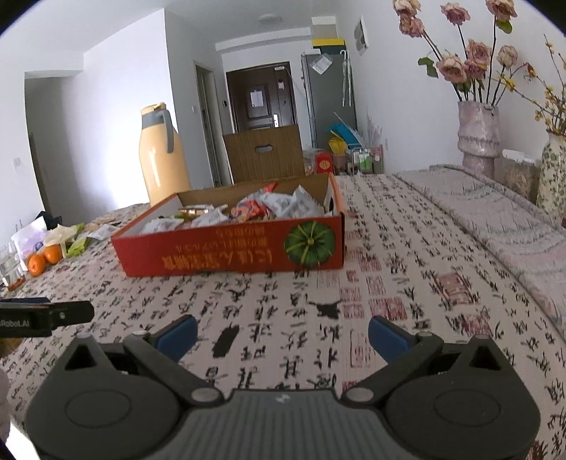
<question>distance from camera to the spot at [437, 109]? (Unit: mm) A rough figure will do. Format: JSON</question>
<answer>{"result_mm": 893}</answer>
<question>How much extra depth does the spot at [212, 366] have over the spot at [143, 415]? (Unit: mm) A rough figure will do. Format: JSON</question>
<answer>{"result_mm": 156}</answer>
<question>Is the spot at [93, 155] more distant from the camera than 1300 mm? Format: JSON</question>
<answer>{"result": true}</answer>
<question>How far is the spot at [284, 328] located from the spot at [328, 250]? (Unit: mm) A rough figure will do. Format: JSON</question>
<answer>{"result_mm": 107}</answer>
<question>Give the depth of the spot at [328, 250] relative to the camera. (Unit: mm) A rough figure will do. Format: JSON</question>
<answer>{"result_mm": 295}</answer>
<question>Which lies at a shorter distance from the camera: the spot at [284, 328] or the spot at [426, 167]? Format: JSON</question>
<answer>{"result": "spot at [284, 328]"}</answer>
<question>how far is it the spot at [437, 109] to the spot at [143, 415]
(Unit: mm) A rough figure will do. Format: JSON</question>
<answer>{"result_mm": 1299}</answer>
